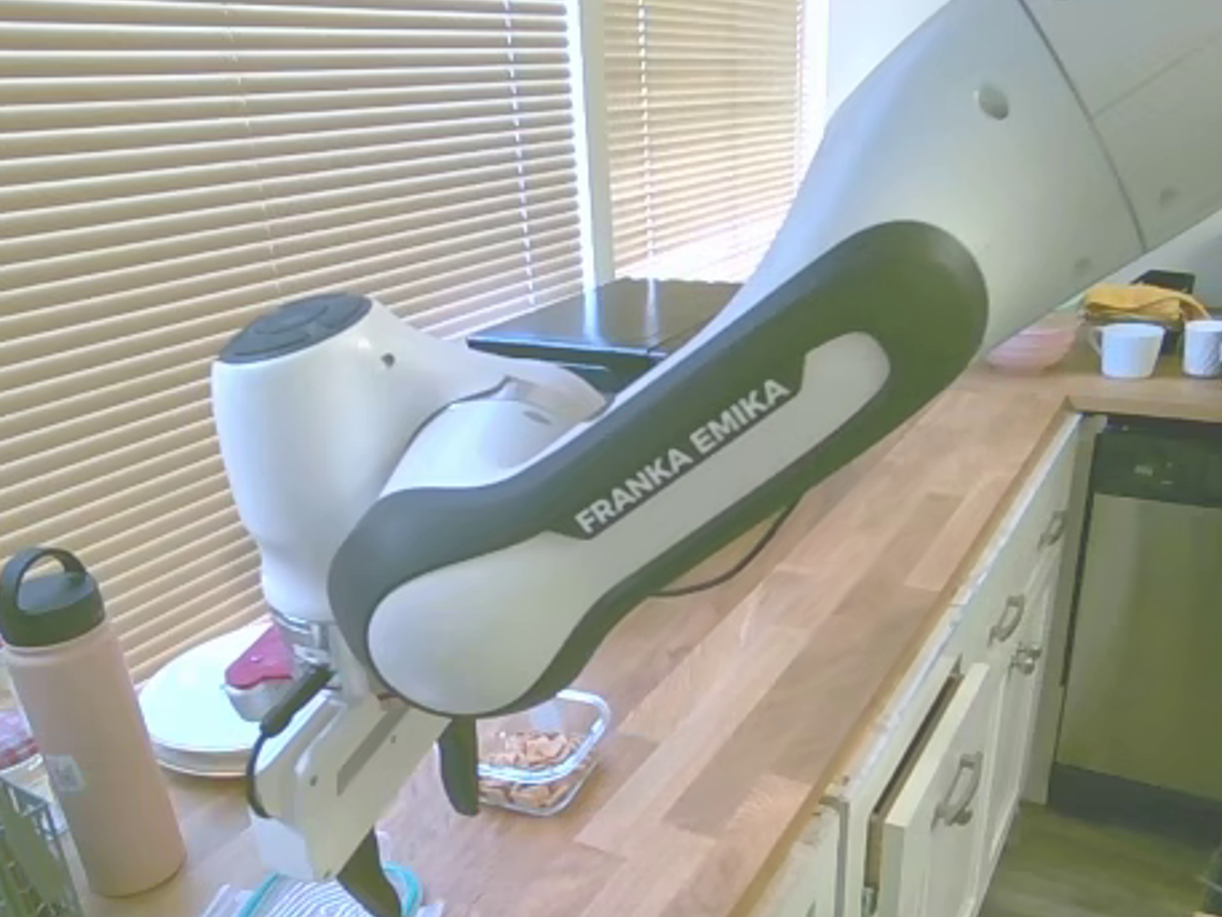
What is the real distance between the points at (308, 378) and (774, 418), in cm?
19.6
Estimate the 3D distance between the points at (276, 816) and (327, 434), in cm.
18.6
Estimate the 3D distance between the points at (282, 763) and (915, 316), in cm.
33.7
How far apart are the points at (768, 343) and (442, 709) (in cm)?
17.7
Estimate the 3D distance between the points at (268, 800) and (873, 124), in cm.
37.5
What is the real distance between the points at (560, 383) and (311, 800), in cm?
22.5
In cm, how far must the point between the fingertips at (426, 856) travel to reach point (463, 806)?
4.1
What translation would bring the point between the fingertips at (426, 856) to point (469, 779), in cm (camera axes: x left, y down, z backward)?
-2.5, -4.7, -0.8
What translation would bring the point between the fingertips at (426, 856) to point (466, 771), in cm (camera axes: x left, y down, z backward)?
-2.4, -5.3, -0.3
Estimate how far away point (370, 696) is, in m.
0.526
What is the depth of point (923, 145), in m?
0.323
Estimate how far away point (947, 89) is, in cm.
32.4
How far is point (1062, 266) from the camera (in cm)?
33.9
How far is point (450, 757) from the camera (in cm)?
65.2
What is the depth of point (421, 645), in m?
0.373
